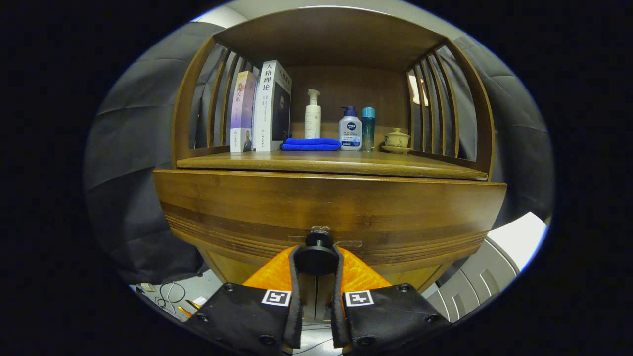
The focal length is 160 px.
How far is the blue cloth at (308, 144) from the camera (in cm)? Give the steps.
Physical size ≈ 13.3 cm
Edge pixels: (282, 144), (340, 144)
Apparent size = 340 - 282 = 58 px
Depth = focal length × physical size / apparent size = 160 × 13.3 / 58 = 36.7 cm
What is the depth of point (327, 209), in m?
0.161
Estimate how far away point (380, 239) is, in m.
0.165
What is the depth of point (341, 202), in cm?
15.9
